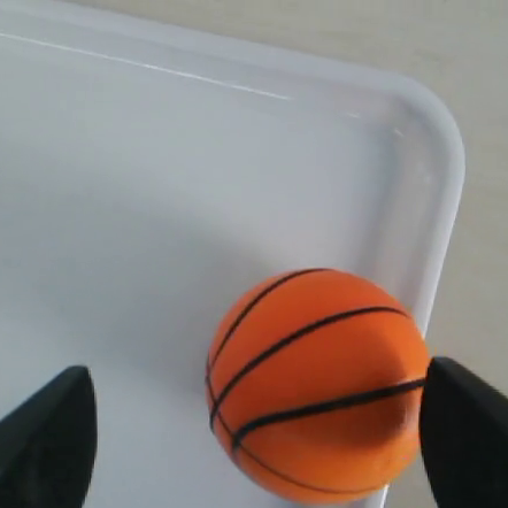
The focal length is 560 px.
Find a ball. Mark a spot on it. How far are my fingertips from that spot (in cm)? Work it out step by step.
Where the fingertips would meet: pixel (255, 404), depth ~ 12.0 cm
Ball: pixel (318, 385), depth ~ 12.4 cm
Forward = object depth - fingertip depth = 12.4 - 12.0 = 0.4 cm
Right of the fingertips ~ 1.4 cm
Down from the fingertips ~ -0.3 cm
Straight-line distance = sqrt(forward**2 + right**2 + down**2) = sqrt(0.4**2 + 1.4**2 + (-0.3)**2) = 1.5 cm
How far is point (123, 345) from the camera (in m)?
0.190
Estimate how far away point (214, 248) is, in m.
0.189
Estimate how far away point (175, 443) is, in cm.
18.3
